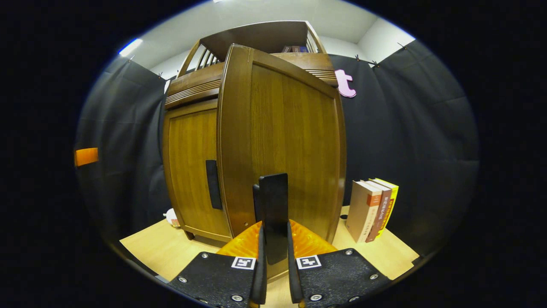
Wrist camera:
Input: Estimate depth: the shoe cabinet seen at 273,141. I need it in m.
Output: about 0.177 m
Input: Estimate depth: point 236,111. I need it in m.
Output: about 0.140 m
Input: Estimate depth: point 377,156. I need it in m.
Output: about 0.798 m
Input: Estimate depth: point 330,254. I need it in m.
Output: about 0.062 m
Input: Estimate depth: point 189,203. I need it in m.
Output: about 0.383 m
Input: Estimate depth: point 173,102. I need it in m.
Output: about 0.341 m
